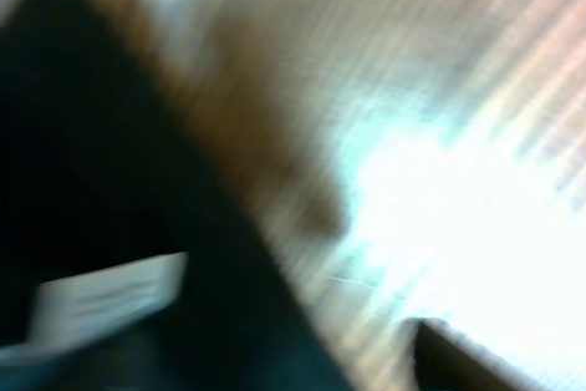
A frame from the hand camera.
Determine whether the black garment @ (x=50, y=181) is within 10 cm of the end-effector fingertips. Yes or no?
yes
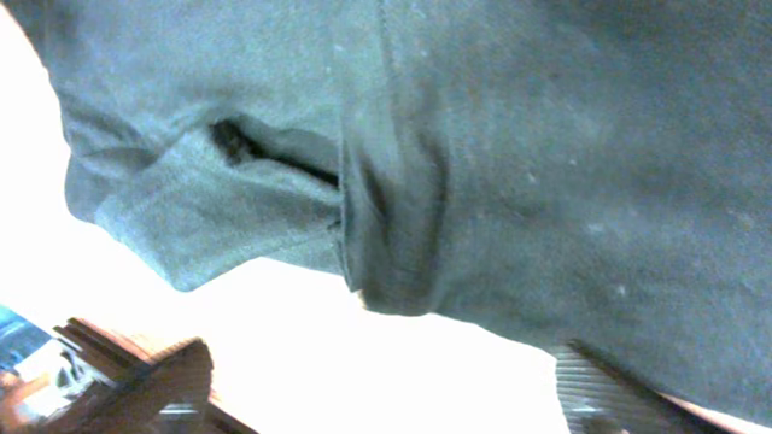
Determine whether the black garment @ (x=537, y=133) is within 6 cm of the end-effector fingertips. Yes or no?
no
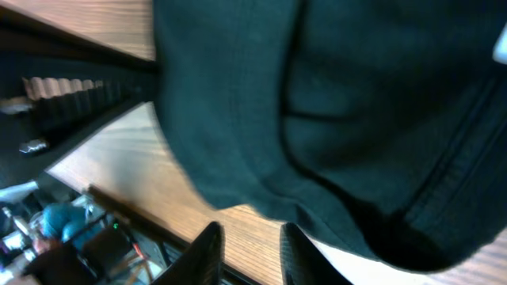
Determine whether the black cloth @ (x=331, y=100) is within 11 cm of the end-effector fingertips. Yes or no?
yes
